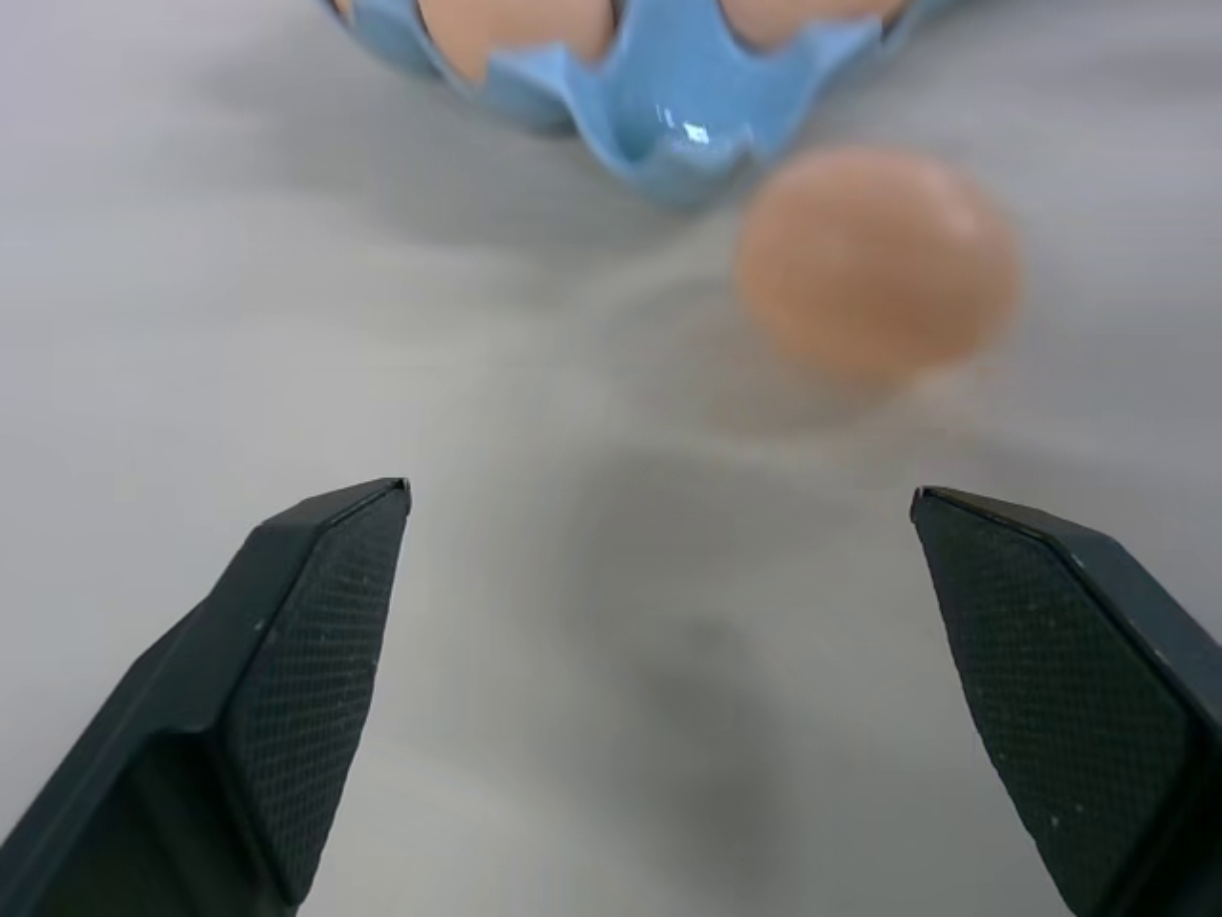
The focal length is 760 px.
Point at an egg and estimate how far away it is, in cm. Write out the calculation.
Location: (468, 29)
Opposite edges: (434, 42), (610, 42)
Span in pixels = 610 - 434 = 176 px
True span ≈ 3.9 cm
Depth = focal length · true span / span in pixels = 760 · 3.9 / 176 = 16.8 cm
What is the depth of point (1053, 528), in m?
0.08
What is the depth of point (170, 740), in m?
0.06
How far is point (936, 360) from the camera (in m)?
0.13
